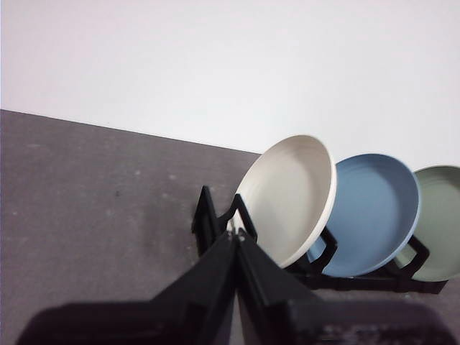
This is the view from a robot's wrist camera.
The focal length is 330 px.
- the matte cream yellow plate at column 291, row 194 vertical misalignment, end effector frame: 119 millimetres down
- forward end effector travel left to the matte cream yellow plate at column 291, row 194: 310 millimetres
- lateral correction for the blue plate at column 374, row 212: right
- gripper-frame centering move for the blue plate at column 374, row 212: 203 millimetres right, then 149 millimetres down
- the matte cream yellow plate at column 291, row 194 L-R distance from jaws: 80 millimetres right
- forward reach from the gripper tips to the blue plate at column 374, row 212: 313 millimetres
